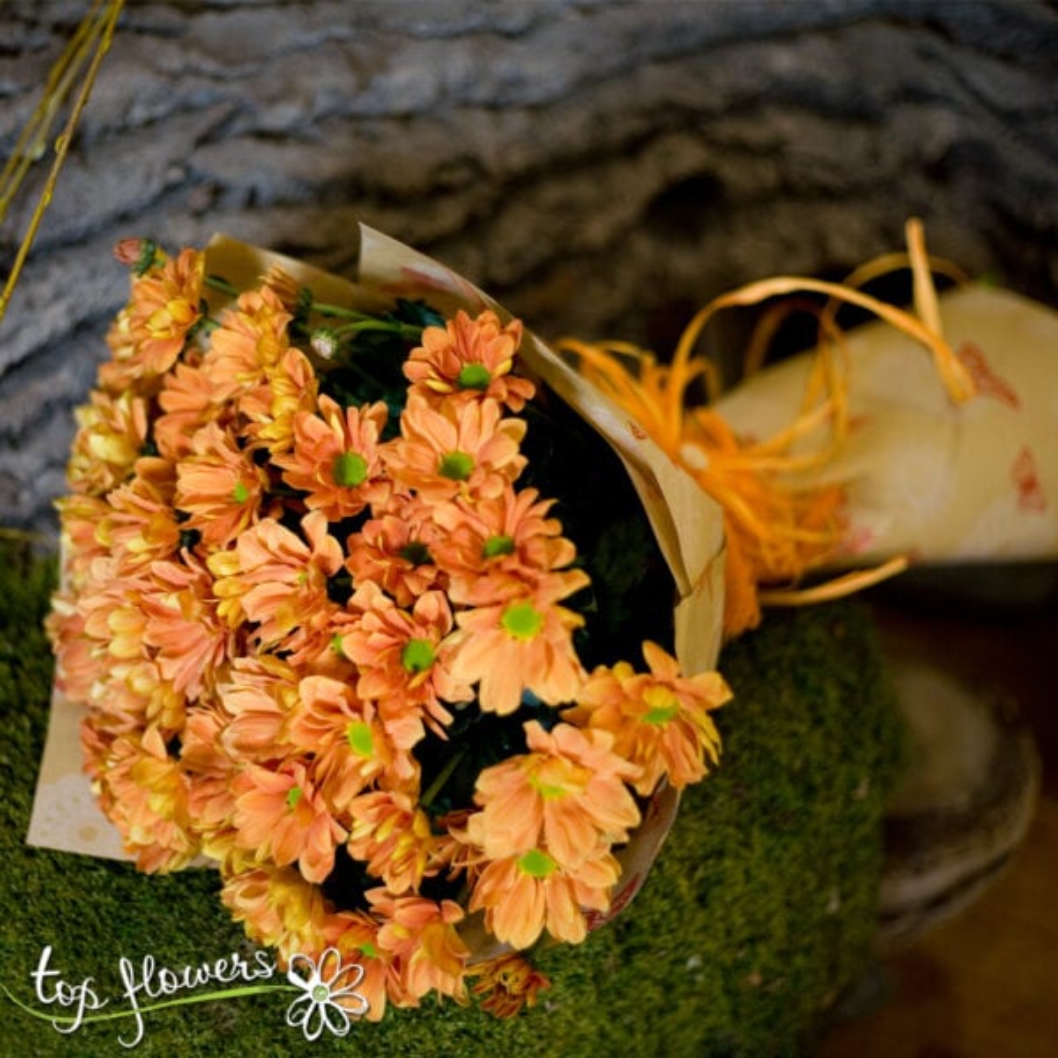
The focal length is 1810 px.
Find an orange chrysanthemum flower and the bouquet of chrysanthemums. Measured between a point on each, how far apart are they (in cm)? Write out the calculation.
Orange chrysanthemum flower: at (554, 797), depth ≈ 56.4 cm
Bouquet of chrysanthemums: at (367, 626), depth ≈ 57.1 cm
Difference across the image ≈ 7.9 cm
Depth difference = 57.1 - 56.4 = 0.7 cm
Distance = √(difference across the image² + depth difference²) = √(7.9² + 0.7²) = 7.9 cm
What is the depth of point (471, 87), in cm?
91.7
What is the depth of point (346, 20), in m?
0.87
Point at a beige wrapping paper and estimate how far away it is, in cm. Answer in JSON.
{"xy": [637, 454], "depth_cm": 63.0}
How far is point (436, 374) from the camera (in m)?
0.60
